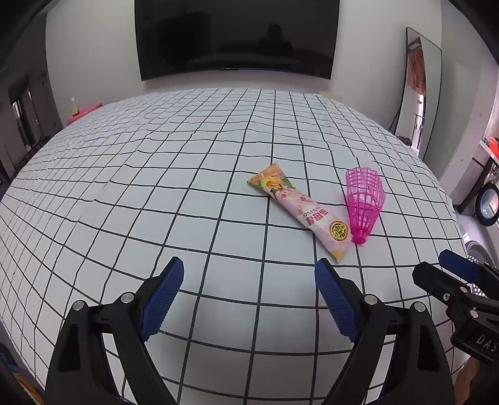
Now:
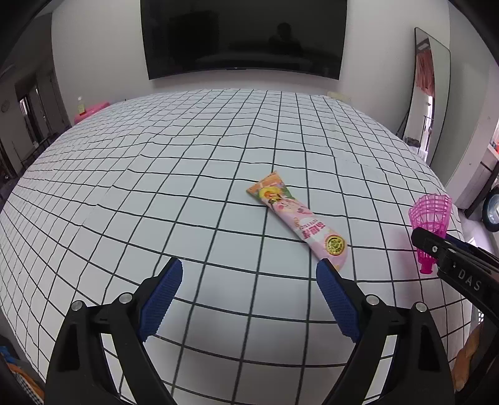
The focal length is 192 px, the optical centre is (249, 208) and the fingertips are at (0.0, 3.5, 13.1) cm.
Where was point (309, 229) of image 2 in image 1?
[312, 216]
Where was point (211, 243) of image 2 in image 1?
[214, 233]
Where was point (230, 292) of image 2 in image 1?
[236, 281]
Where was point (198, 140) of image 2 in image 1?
[196, 136]
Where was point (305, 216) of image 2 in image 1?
[308, 203]
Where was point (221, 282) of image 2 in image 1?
[226, 272]
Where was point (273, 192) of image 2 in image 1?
[275, 182]
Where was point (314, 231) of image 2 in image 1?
[318, 218]
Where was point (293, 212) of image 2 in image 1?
[296, 200]
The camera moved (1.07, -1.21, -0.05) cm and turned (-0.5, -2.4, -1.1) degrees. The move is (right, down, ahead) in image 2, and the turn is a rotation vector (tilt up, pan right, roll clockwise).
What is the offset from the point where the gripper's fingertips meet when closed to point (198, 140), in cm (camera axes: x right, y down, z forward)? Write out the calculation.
Same point in image 1: (196, 136)
Lens distortion: small
Without the rotation = (196, 136) rotated by (0.5, 2.4, 1.1) degrees = (206, 134)
Disparity in x = 206 - 198 = 8 px, too small to triangulate
Depth ≈ 30.9 cm
Right of the camera ≈ -8.8 cm
Down from the camera ≈ -11.7 cm
Offset = (right, down, depth) - fingertips = (-8.8, -11.7, 30.9) - (0.0, 3.5, 13.1) = (-8.8, -15.2, 17.8) cm
Between the fingers? no
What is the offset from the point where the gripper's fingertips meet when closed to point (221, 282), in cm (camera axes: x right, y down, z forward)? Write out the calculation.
Same point in image 1: (226, 272)
Lens distortion: too large to triangulate
Depth ≈ 15.3 cm
Right of the camera ≈ -2.4 cm
Down from the camera ≈ 6.3 cm
Offset = (right, down, depth) - fingertips = (-2.4, 6.3, 15.3) - (0.0, 3.5, 13.1) = (-2.4, 2.8, 2.2) cm
Between the fingers? no
